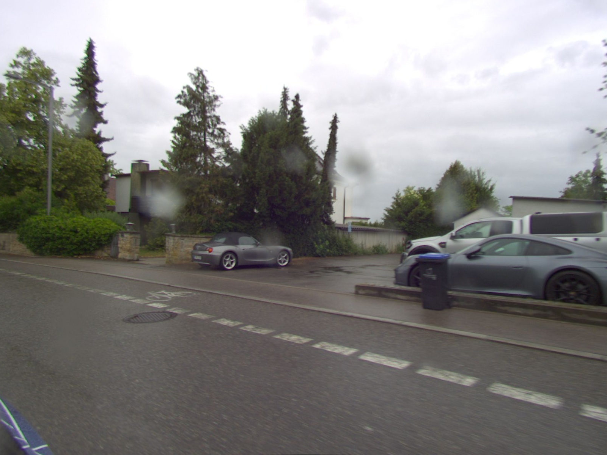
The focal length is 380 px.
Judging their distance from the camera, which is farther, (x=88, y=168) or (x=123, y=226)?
(x=88, y=168)

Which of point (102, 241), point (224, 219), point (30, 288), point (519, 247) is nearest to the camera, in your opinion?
point (519, 247)

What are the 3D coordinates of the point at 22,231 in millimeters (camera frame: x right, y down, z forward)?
(-13696, 175, 18660)

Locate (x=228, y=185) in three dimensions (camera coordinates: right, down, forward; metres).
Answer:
(-3.15, -1.73, 15.97)

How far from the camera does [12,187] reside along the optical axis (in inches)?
805

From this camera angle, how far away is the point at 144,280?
10.6 metres

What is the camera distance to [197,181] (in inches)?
611

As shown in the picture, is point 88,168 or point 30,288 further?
point 88,168

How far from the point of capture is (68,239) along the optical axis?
18.5 meters

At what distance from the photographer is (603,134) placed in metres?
7.50

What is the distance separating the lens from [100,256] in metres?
19.1

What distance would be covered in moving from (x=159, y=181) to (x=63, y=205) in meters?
7.89

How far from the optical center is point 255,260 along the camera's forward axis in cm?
1382

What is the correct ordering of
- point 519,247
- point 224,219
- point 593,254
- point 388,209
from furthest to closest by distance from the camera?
point 388,209 > point 224,219 > point 519,247 > point 593,254

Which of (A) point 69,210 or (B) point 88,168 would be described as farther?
(B) point 88,168

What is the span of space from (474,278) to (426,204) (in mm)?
18894

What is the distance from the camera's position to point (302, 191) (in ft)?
51.2

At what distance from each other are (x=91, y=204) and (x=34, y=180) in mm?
2859

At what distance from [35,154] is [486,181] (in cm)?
3883

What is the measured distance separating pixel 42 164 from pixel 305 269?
52.8 ft

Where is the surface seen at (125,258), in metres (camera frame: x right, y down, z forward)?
(-8.29, 1.41, 17.75)

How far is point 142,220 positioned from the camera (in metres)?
28.9

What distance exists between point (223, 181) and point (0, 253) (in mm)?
15416
